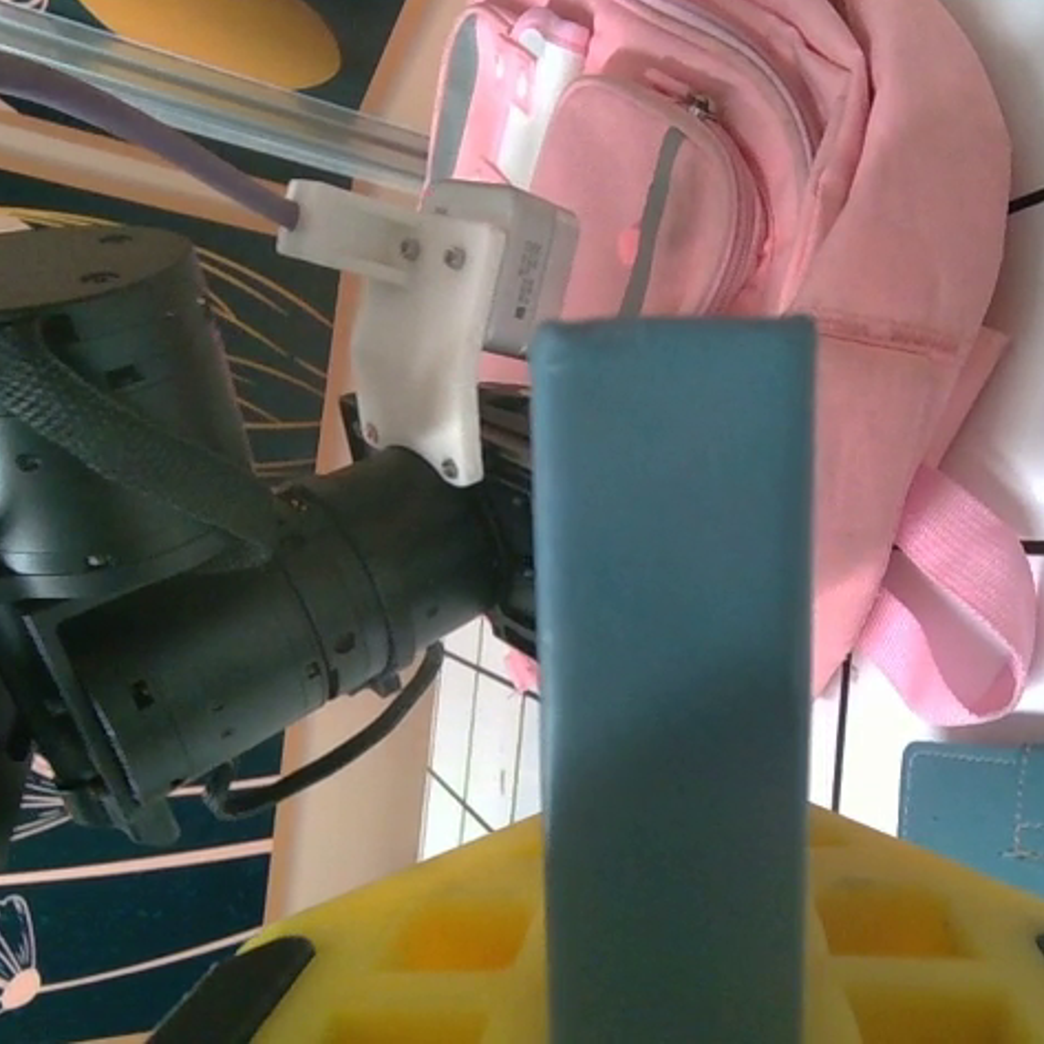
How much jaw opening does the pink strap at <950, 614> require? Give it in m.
0.045m.
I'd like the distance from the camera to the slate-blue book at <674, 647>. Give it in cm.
4.9cm.
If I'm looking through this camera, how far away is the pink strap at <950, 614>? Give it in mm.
245mm.
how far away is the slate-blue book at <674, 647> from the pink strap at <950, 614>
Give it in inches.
8.4in.
